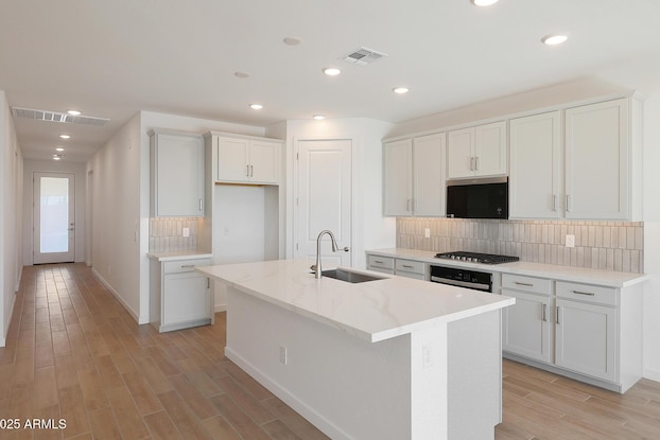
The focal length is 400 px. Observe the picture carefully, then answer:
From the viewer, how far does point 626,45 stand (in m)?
2.76

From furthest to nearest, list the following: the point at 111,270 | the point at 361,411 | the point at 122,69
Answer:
the point at 111,270
the point at 122,69
the point at 361,411

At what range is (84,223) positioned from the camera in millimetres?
10382

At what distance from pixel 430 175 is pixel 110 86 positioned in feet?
11.2

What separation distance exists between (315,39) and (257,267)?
6.04 ft

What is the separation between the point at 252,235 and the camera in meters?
5.64

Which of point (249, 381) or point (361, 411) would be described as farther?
point (249, 381)

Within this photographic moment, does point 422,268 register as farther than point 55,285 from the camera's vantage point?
No

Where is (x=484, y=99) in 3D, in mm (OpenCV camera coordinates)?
(1596, -1252, 4169)

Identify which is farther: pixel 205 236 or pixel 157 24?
pixel 205 236

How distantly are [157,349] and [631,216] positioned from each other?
4.34m

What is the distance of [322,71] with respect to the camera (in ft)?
11.1

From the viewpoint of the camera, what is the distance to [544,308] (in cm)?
340

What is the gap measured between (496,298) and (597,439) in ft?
3.68

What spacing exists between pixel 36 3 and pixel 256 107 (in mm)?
2447

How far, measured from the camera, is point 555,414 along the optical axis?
2.77m

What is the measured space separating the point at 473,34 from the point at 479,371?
6.92 ft

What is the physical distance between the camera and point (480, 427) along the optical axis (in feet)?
7.56

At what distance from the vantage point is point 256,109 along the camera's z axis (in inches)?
184

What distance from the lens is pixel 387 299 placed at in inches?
91.1

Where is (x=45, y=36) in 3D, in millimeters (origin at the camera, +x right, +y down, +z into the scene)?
(-1904, -1227, 2692)

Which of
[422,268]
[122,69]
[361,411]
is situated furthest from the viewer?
[422,268]

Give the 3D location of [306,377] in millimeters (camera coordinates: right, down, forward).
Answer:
(-160, 1058, 2711)
